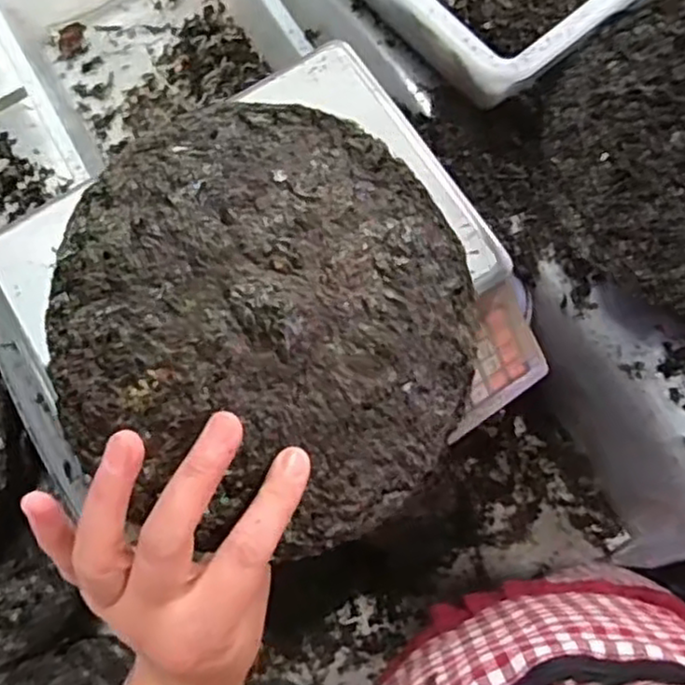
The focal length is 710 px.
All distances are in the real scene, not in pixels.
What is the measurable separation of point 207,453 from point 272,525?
1.73 inches

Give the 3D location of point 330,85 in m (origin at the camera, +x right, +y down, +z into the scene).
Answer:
(-0.009, -0.198, 0.531)

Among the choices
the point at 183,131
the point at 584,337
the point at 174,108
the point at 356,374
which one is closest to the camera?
the point at 183,131

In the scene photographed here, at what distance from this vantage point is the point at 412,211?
346 millimetres

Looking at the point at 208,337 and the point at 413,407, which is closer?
the point at 208,337

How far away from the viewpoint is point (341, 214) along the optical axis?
331 mm

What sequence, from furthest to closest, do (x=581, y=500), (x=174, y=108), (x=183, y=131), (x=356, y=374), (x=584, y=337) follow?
1. (x=174, y=108)
2. (x=581, y=500)
3. (x=584, y=337)
4. (x=356, y=374)
5. (x=183, y=131)

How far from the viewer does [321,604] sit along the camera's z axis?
0.703m

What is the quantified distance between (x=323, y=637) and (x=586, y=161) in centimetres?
49.9

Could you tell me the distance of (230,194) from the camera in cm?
30.4

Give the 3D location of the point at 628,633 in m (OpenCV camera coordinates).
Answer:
(0.169, 0.170, 0.439)

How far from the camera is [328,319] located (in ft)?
1.081

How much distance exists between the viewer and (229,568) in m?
0.291

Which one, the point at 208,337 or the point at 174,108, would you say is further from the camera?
the point at 174,108

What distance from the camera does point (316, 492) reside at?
13.06 inches

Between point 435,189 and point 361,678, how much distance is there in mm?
460

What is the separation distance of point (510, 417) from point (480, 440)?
1.78 inches

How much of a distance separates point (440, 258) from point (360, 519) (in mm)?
132

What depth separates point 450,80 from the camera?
2.133 ft

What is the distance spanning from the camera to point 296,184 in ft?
1.048

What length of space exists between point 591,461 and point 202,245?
1.797 ft

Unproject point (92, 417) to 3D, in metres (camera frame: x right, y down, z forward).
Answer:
(-0.100, 0.029, 0.286)

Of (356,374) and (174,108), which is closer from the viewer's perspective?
(356,374)
